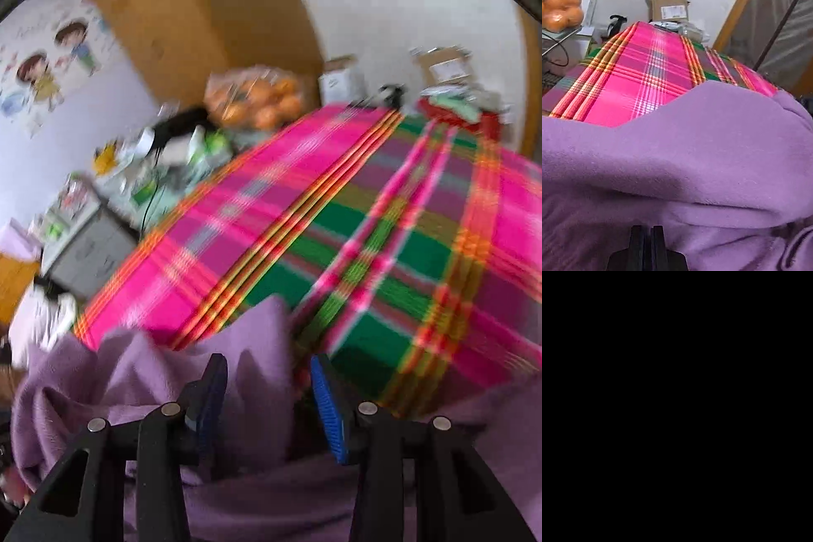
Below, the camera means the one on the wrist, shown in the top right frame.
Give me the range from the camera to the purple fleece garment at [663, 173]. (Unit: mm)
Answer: approx. 130 mm
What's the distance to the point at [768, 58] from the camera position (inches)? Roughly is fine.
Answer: approx. 67 in
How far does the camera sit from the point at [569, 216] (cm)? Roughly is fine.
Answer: approx. 11 cm
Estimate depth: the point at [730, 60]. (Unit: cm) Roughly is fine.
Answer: approx. 60 cm
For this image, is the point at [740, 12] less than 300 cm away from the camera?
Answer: yes
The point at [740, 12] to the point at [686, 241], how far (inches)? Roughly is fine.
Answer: approx. 57 in
